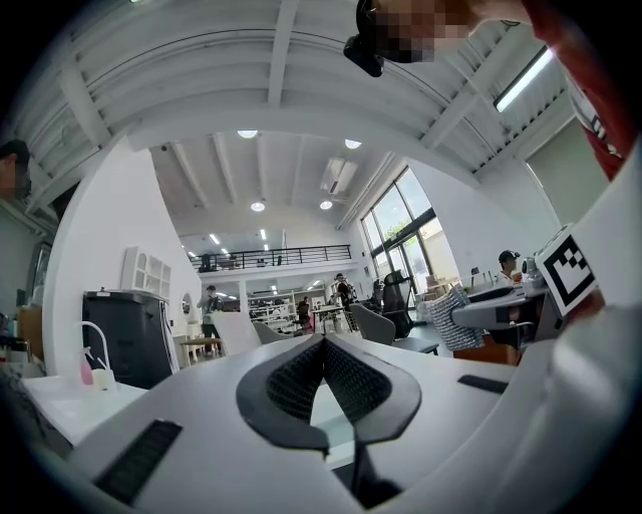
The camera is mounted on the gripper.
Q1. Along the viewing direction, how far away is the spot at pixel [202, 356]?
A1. 8.4 feet

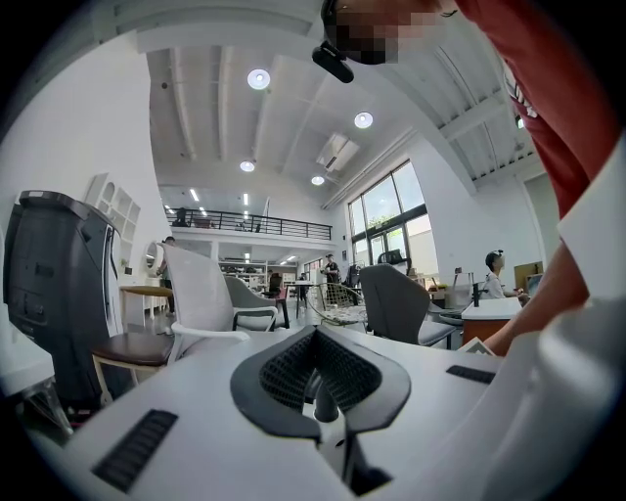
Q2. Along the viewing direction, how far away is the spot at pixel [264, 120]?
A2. 11.6 feet

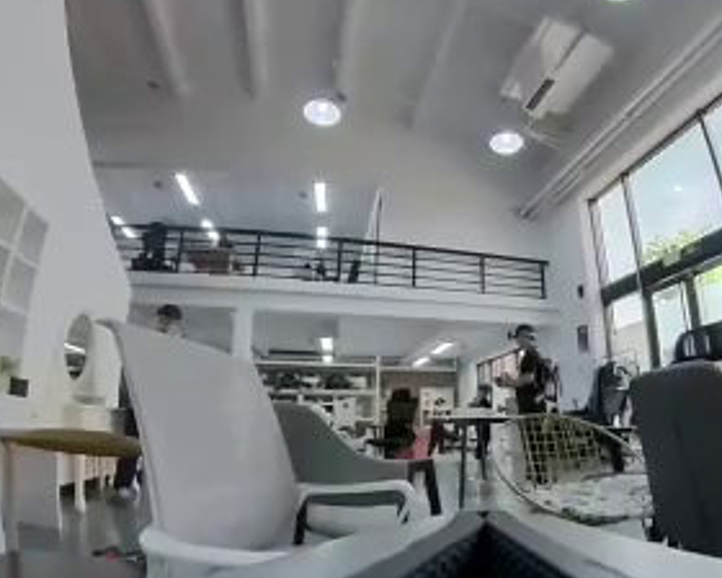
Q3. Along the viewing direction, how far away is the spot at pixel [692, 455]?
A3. 1.6 feet

